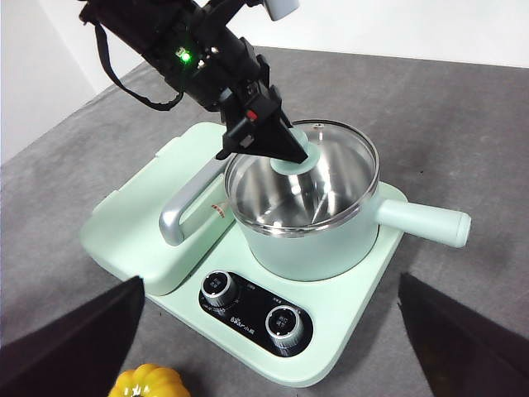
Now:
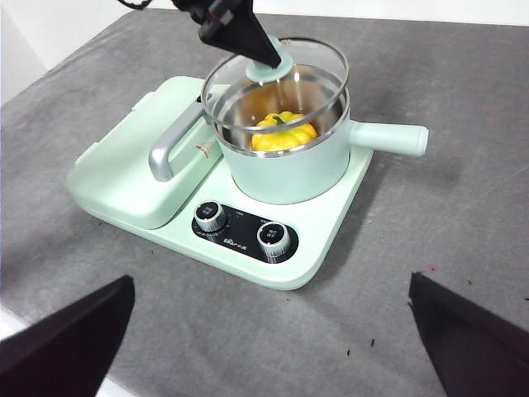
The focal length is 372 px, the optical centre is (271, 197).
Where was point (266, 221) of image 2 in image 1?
[278, 301]
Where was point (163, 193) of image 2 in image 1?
[171, 259]
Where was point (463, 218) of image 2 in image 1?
[511, 313]
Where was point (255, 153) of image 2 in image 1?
[270, 231]
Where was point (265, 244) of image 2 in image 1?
[274, 334]
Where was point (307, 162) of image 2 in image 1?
[329, 241]
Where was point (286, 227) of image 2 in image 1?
[299, 314]
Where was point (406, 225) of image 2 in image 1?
hidden
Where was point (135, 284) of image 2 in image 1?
[139, 350]
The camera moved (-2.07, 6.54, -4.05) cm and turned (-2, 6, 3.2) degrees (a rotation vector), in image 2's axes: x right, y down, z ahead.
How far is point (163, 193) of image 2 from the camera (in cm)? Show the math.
Match in image 1: (171, 259)
Lens distortion: small
With the camera's turn undone = (171, 259) rotated by (2, -6, -3.2) degrees = (132, 254)
Parallax in y = 254 − 193 = 61 px
Pixels from centre = 254 − 197 = 57 px
Depth = (focal length × move down − pixels from centre × move ahead) / parallax = (372 × 6.54 − 57 × (-4.05)) / 61 = (2432.88 − (-230.85)) / 61 = 2663.73 / 61 = 43.7 cm
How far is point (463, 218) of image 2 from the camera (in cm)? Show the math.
Match in image 1: (511, 313)
Lens distortion: small
With the camera's turn undone = (511, 313) rotated by (2, -6, -3.2) degrees = (462, 281)
Parallax in y = 281 − 218 = 63 px
Pixels from centre = 281 − 197 = 84 px
Depth = (focal length × move down − pixels from centre × move ahead) / parallax = (372 × 6.54 − 84 × (-4.05)) / 63 = (2432.88 − (-340.2)) / 63 = 2773.08 / 63 = 44.0 cm
